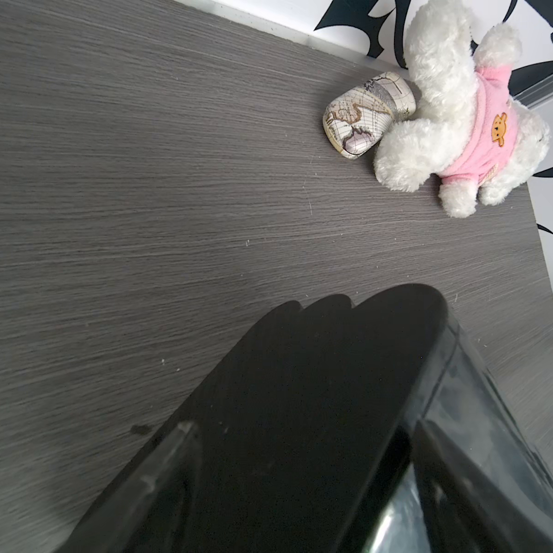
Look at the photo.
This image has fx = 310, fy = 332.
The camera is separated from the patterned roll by 34.4 centimetres.
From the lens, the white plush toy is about 38.8 centimetres away.
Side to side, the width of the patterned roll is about 5.8 centimetres.
